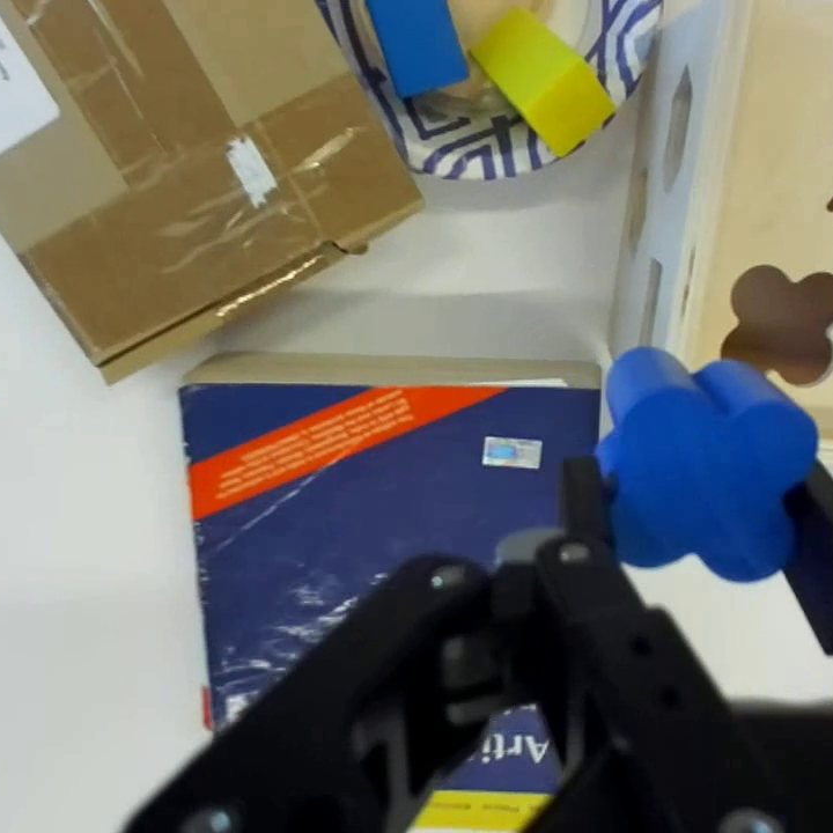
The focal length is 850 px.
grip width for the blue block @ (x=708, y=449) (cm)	4
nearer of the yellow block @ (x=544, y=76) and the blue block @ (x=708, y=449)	blue block
